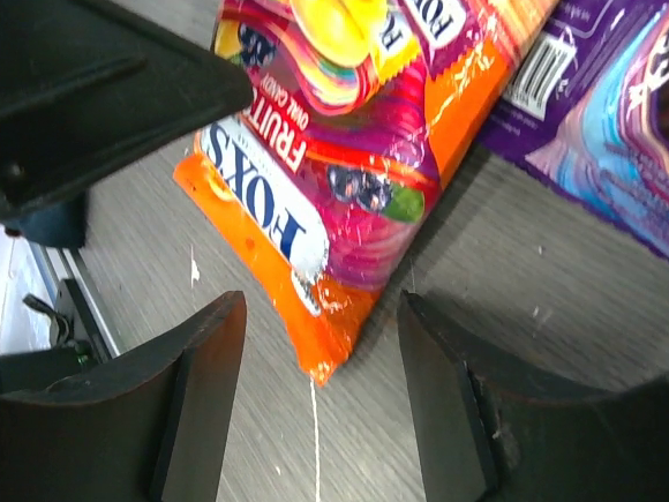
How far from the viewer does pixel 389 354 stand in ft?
0.521

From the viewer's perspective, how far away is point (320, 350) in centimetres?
16.6

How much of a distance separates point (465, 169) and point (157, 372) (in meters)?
0.104

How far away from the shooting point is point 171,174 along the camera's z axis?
0.898ft

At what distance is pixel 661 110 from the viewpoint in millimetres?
88

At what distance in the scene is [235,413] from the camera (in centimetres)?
22.3

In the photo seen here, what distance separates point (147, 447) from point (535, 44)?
4.55 inches

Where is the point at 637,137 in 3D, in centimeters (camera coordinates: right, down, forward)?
(6.2, -2.3, 9.2)

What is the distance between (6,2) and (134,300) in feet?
0.753

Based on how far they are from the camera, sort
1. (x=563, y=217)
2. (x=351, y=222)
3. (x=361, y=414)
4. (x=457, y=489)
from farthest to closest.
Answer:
(x=361, y=414) > (x=351, y=222) > (x=563, y=217) > (x=457, y=489)

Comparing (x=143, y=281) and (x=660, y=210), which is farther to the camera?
(x=143, y=281)

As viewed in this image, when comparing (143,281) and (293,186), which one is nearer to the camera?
(293,186)

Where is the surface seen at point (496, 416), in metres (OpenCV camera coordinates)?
(0.023, 0.024, 0.066)

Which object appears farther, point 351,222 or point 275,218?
point 275,218

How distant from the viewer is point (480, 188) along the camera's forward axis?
5.35 inches

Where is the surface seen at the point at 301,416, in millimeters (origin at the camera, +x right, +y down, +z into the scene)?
(-14, 69, 189)

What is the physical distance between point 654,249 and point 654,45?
0.134 feet

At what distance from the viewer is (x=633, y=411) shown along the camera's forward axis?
0.135 ft

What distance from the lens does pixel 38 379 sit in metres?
0.299

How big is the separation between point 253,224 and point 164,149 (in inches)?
4.55

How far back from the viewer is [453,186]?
142mm

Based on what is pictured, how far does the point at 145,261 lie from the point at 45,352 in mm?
107

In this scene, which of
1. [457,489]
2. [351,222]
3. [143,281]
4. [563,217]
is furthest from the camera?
[143,281]
